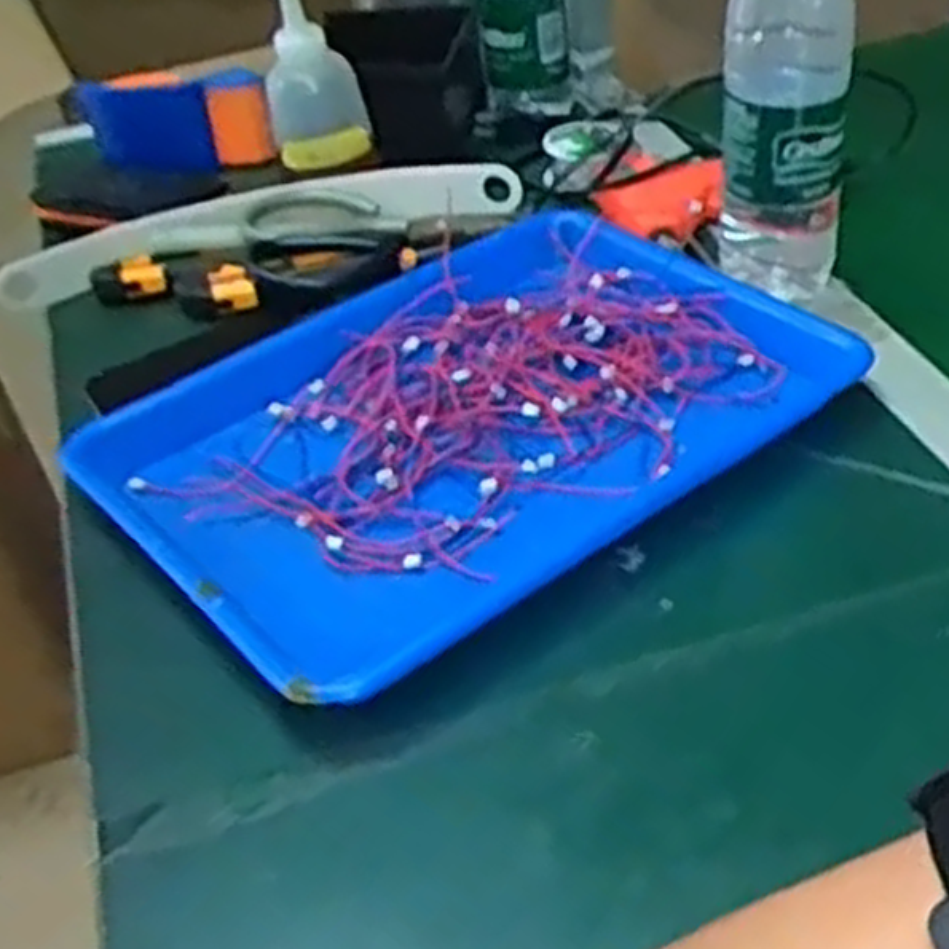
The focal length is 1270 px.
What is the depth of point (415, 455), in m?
0.62
